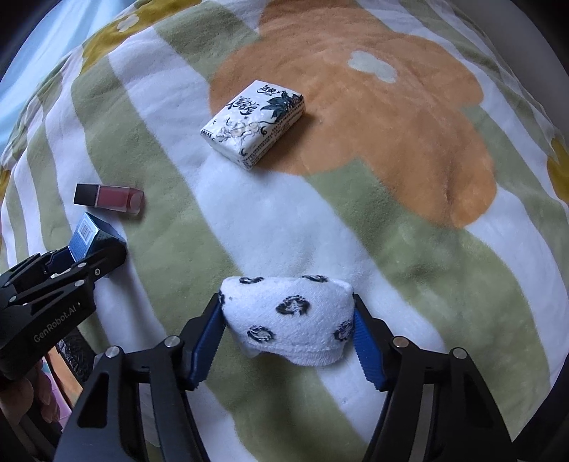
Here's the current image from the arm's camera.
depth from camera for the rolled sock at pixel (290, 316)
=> about 90 millimetres
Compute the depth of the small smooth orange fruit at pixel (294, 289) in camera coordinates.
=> small smooth orange fruit not found
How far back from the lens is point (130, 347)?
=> about 123 millimetres
